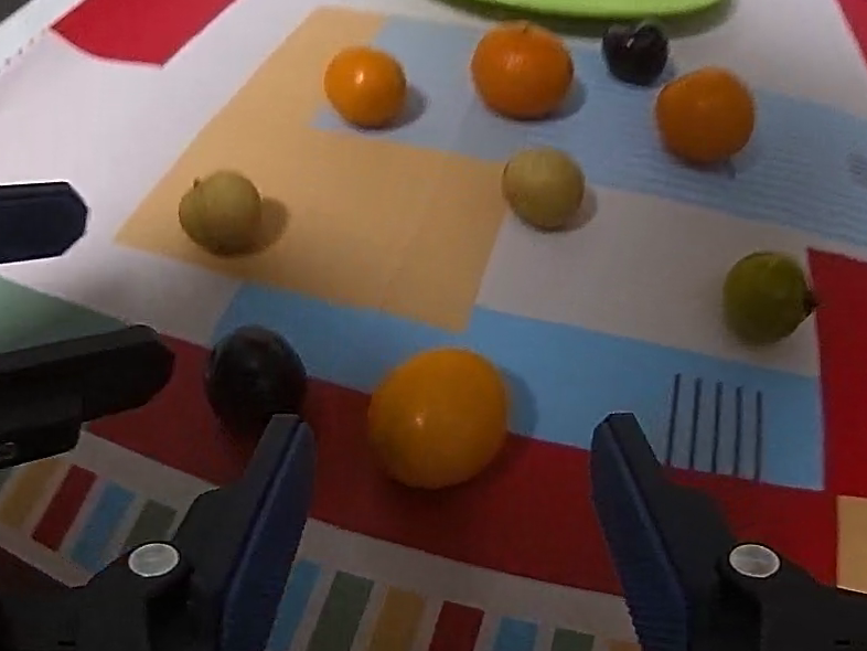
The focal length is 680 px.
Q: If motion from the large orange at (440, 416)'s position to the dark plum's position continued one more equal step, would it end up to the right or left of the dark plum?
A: left
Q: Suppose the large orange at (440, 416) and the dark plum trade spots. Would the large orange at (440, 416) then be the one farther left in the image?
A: yes
